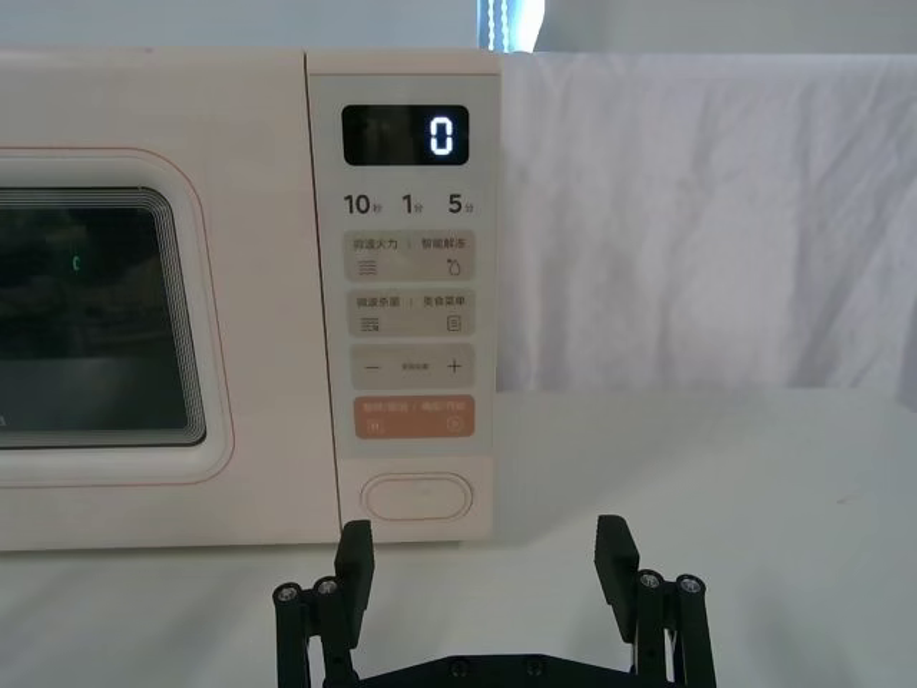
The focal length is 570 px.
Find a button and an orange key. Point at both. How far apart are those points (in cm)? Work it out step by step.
Button: at (417, 496), depth: about 29.2 cm
Orange key: at (417, 419), depth: about 27.8 cm
Difference across the image: about 4.2 cm
Depth difference = 29.2 - 27.8 = 1.4 cm
Total distance = sqrt(difference across the image^2 + depth difference^2) = sqrt(4.2^2 + 1.4^2) = 4.4 cm
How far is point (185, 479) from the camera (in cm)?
28.4
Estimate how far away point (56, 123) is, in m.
0.23
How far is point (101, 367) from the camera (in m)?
0.27
